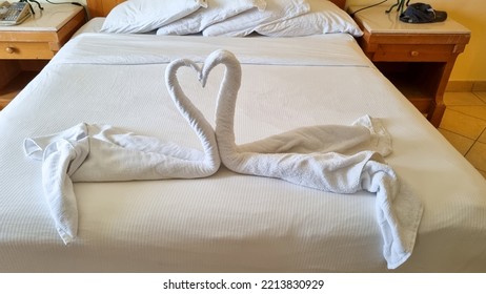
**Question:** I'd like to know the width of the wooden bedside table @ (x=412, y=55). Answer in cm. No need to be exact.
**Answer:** 44 centimetres

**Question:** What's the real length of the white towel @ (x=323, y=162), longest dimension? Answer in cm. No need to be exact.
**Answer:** 73 centimetres

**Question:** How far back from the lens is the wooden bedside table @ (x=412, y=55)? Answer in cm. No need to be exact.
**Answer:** 254 centimetres

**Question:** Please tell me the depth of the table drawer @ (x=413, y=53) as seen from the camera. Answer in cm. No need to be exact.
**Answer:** 253 centimetres

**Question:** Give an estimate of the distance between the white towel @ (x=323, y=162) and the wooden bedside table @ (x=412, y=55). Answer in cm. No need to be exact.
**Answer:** 144 centimetres

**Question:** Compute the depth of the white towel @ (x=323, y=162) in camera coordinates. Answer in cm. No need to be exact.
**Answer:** 137 centimetres

